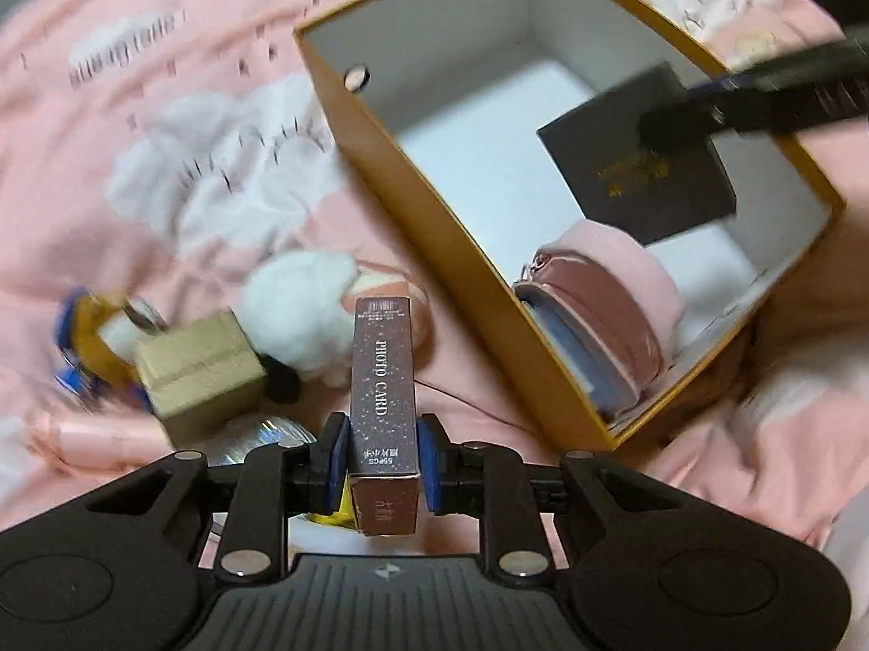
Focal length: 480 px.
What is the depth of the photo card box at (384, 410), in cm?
14.8
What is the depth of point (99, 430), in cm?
24.1
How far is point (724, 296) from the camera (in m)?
0.273
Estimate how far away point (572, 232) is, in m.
0.207
